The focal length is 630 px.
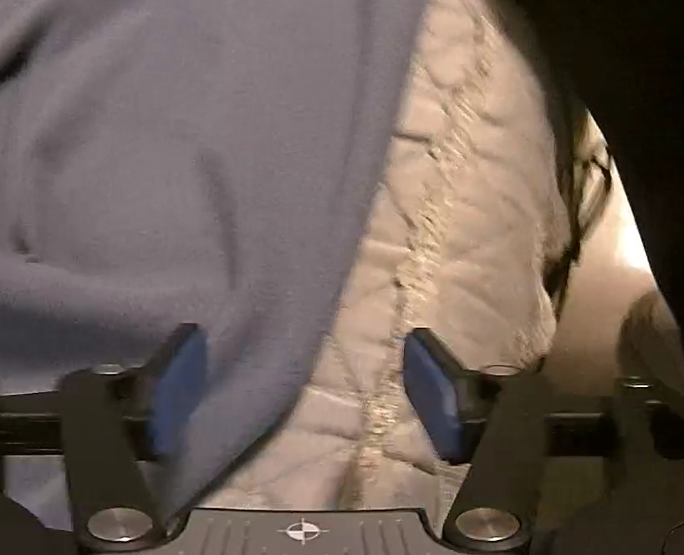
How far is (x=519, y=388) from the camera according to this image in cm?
9.9

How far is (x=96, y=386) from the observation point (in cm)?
9.7

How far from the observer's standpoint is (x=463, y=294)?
9.05 inches

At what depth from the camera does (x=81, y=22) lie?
0.298 metres

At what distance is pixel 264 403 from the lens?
19.9 centimetres

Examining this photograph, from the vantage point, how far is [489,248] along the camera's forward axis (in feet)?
0.791

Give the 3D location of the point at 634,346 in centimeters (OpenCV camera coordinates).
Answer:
(26.1, 6.7, 51.3)

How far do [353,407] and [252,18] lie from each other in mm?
188

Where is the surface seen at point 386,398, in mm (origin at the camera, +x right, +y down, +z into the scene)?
(15, 40, 205)

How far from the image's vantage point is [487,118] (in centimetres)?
25.8

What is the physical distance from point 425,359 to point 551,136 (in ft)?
0.628

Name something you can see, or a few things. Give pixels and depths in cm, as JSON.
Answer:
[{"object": "pale quilted cover", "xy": [474, 170], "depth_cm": 24.8}, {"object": "grey-blue fleece garment", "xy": [156, 36], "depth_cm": 28.1}]

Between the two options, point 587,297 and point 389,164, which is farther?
point 587,297

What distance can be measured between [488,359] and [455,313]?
0.023 metres

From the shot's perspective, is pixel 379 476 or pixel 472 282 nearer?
pixel 379 476

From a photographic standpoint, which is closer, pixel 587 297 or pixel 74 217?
pixel 74 217

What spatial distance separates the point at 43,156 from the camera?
0.256 metres

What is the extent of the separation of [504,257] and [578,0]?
0.126m
